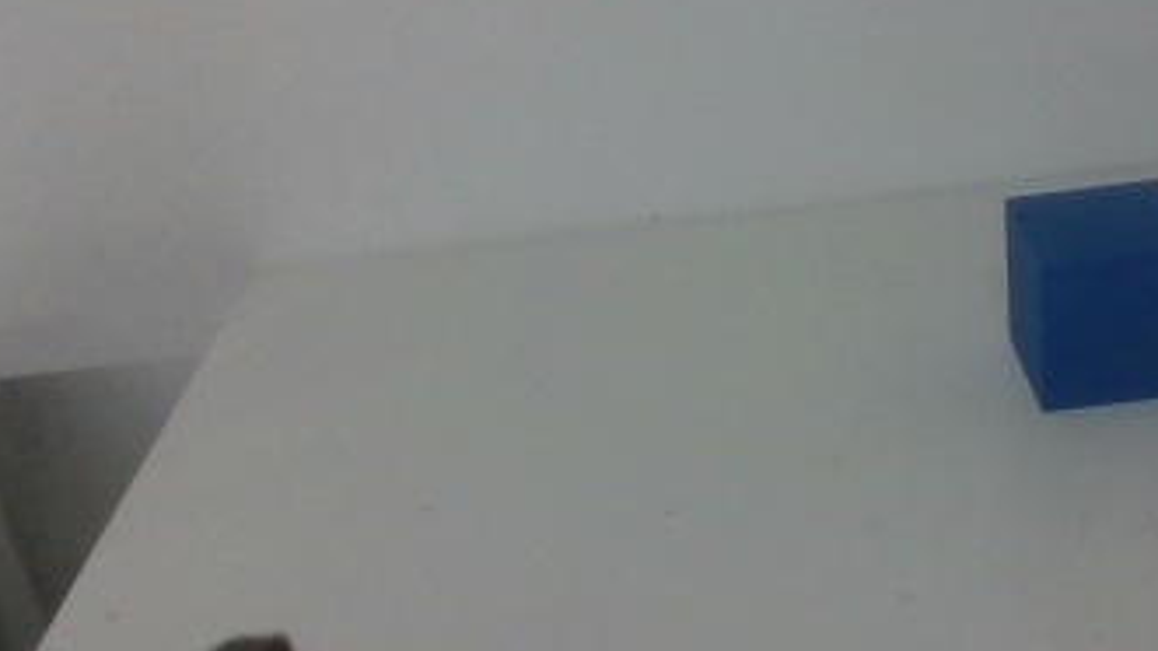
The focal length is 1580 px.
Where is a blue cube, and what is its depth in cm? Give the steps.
Location: (1110, 257)
Endpoints: (1098, 190), (1123, 399)
Apparent size = √((1123 − 1098)² + (399 − 190)²) = 210 px
True size ≈ 6.7 cm
Distance = focal length × true size ÷ apparent size = 1580 × 6.7 ÷ 210 = 50.4 cm
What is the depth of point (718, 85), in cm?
63.2
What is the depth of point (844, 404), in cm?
51.5
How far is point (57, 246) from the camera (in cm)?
66.2
